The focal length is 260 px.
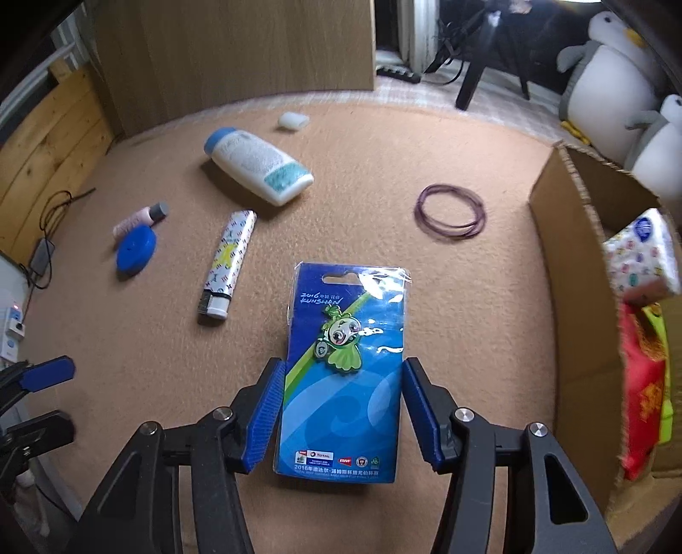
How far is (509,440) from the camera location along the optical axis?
0.064 meters

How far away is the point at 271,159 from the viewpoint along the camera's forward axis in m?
0.178

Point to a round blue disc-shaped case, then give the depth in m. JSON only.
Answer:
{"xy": [137, 249], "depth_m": 0.179}

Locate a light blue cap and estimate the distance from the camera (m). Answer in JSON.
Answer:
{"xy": [217, 137], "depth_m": 0.203}

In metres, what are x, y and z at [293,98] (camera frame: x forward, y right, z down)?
(0.275, -0.065, -0.262)

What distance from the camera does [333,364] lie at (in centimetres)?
11.0

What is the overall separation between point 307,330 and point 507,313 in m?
0.119

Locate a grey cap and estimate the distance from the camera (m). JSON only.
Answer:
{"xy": [158, 211], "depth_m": 0.195}

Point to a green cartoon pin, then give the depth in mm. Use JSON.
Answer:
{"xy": [345, 366], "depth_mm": 109}

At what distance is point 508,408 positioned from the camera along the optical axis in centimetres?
11.7

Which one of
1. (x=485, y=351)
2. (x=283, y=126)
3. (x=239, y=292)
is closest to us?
(x=485, y=351)

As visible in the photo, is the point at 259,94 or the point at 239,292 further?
the point at 259,94

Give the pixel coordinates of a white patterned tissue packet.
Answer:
[642,255]

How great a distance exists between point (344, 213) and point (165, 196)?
0.657 ft

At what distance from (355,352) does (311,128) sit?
0.232 m

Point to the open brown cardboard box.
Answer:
(571, 272)

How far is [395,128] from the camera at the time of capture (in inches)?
8.55

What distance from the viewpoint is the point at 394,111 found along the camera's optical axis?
23.1 cm

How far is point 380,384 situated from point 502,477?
100 mm

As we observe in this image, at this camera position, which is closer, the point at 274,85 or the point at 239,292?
the point at 239,292

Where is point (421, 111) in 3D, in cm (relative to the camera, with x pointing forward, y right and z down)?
(22.9, 8.7, -20.3)

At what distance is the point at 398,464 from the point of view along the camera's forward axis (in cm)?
11.4

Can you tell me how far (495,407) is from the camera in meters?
0.118
